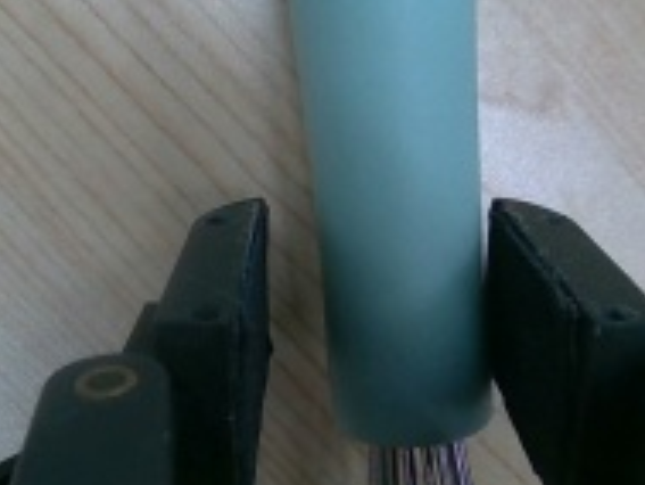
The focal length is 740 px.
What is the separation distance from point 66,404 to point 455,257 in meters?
0.044

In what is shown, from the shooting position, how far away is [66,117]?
0.106 m

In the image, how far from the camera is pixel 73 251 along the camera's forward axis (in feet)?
0.362

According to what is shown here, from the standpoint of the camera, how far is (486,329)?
3.59 inches

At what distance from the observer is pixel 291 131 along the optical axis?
11.0cm

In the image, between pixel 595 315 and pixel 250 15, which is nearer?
pixel 595 315

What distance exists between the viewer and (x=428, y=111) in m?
0.080

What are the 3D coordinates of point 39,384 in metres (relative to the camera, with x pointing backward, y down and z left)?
(-0.114, 0.022, 0.043)

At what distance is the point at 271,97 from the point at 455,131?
0.035 m

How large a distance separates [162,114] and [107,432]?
0.186 feet

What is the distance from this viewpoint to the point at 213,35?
106 mm

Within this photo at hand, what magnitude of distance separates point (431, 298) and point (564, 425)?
2.0cm

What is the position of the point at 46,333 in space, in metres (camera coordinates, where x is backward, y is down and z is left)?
(-0.112, 0.014, 0.042)

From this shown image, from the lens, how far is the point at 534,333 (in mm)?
81

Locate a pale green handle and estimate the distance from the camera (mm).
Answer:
(390, 87), 79 mm

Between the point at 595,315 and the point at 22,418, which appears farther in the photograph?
the point at 22,418

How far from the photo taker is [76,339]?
0.371 ft
